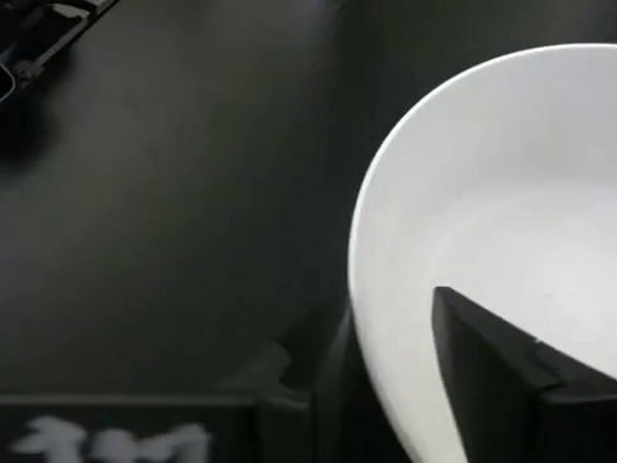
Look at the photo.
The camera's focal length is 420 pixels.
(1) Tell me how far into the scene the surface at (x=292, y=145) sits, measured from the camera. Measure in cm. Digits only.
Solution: 19.0
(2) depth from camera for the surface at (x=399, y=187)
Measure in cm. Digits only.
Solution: 13.1
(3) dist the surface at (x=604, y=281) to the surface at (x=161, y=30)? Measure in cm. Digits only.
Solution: 25.1
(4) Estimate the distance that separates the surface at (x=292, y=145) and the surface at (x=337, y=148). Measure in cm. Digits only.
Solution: 2.1
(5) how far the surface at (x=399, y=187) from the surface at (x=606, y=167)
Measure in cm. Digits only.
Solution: 8.5
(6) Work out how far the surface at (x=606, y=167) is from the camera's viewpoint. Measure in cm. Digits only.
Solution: 14.6
